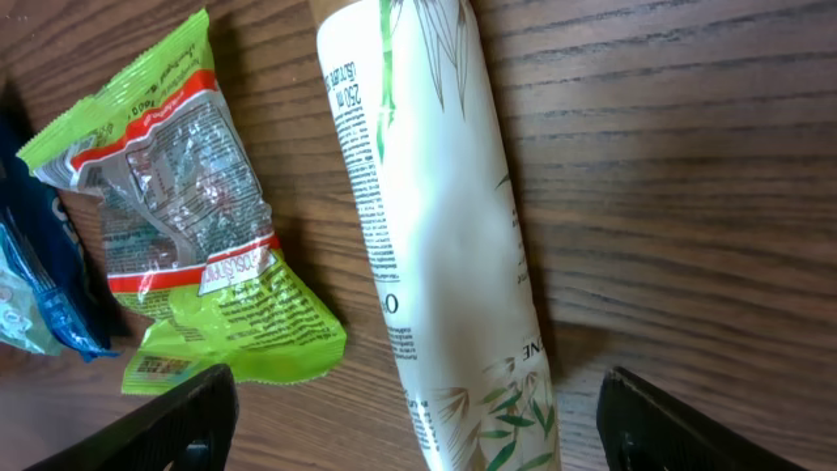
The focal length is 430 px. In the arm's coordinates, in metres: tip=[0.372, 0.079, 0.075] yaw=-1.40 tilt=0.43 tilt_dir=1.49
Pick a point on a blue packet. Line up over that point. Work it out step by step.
Blue packet: pixel (42, 254)
Going straight down, the gripper lands at: (467, 310)
Gap right in the picture ≈ -0.295 m
Gap up in the picture ≈ -0.038 m (as if seen from straight overhead; perspective puts the point's pixel above the landing spot)
Picture right, in the arm's axes = (cos(yaw), sin(yaw)) = (cos(-1.40), sin(-1.40)) = (0.170, -0.985)
Picture up, in the arm's axes = (-sin(yaw), cos(yaw)) = (0.985, 0.170)
Move = gap right · picture right + gap up · picture up = -0.295 · (0.170, -0.985) + (-0.038) · (0.985, 0.170) = (-0.088, 0.284) m
Target = tip + move = (0.372, 0.079) + (-0.088, 0.284) = (0.284, 0.363) m
Length of the move = √((-0.088)² + 0.284²) = 0.297 m
Lined up before the move (within 0.02 m)? 0.297 ≥ 0.02, so no
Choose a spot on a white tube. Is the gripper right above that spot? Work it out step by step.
White tube: pixel (402, 60)
Going straight down, the gripper lands at: (467, 310)
Gap right in the picture ≈ -0.020 m
Gap up in the picture ≈ 0.071 m
Picture right, in the arm's axes = (cos(yaw), sin(yaw)) = (cos(-1.40), sin(-1.40)) = (0.170, -0.985)
Picture up, in the arm's axes = (-sin(yaw), cos(yaw)) = (0.985, 0.170)
Move = gap right · picture right + gap up · picture up = -0.020 · (0.170, -0.985) + 0.071 · (0.985, 0.170) = (0.067, 0.032) m
Target = tip + move = (0.372, 0.079) + (0.067, 0.032) = (0.439, 0.111) m
Length of the move = √(0.067² + 0.032²) = 0.074 m
Lined up (within 0.02 m)? 0.074 ≥ 0.02, so no
